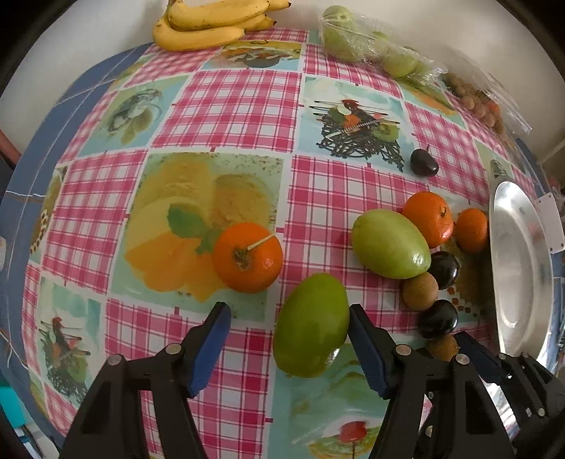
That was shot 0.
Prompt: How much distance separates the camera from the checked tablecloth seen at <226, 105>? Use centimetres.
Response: 16.6

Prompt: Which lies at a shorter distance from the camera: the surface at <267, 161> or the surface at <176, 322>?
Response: surface at <176, 322>

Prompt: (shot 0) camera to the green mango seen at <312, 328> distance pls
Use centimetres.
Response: 9.5

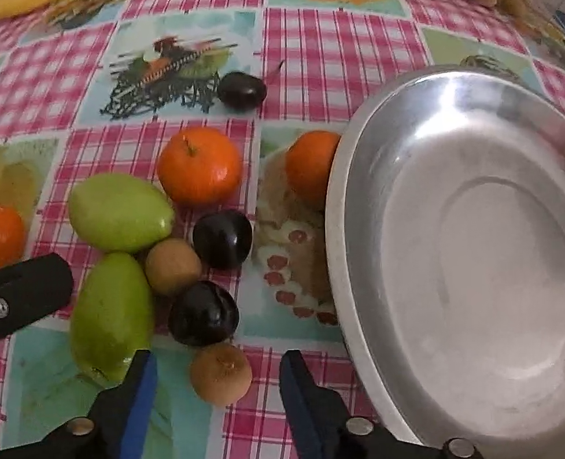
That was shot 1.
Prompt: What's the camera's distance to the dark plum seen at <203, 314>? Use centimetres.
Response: 13.4

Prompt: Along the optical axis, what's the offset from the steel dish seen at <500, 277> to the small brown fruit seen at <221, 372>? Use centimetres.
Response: -4.1

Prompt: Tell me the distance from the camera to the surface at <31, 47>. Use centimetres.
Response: 24.9

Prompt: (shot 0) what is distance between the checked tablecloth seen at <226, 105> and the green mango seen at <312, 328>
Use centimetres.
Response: 19.7

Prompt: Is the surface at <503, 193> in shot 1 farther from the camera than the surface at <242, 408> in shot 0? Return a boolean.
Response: true

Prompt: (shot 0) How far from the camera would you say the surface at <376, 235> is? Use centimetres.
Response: 11.1

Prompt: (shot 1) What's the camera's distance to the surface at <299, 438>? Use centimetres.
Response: 8.5

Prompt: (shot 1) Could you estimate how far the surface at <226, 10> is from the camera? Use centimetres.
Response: 25.0

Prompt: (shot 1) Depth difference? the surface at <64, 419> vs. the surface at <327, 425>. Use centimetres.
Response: 5.4

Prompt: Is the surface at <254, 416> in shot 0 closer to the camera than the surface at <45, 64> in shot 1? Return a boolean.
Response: true

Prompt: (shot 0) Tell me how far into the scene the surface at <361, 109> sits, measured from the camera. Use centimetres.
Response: 17.7

